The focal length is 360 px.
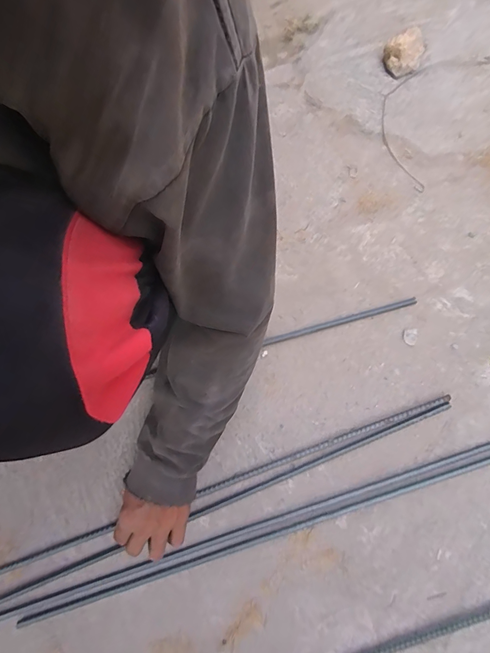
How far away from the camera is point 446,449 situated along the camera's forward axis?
52.0 cm

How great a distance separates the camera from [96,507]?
511mm

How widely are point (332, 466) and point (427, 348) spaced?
22.7 cm

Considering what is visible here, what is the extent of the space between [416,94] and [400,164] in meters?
0.139

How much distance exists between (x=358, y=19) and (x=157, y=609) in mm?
1063

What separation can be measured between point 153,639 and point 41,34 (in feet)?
2.084

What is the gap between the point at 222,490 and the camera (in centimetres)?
51.7

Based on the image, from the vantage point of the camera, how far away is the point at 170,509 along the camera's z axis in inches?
17.45

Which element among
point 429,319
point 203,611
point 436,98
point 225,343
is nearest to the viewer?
point 225,343

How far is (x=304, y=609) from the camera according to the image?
18.96 inches

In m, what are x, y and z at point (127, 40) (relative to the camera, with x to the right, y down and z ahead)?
(-0.037, -0.091, 0.114)

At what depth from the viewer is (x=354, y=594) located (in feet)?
1.596

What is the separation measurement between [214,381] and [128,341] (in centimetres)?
18.1

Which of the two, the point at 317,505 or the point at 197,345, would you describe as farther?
the point at 317,505

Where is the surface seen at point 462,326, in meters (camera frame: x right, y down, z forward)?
(0.335, 0.000, 0.556)

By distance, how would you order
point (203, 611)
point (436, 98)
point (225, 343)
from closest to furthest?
point (225, 343) → point (203, 611) → point (436, 98)

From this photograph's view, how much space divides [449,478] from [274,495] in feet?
0.807

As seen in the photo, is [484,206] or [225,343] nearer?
[225,343]

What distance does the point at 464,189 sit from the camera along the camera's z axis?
598 mm

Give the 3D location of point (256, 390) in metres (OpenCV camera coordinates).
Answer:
(0.016, 0.095, 0.539)

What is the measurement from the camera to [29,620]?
18.94 inches

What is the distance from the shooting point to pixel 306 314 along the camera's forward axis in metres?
0.560
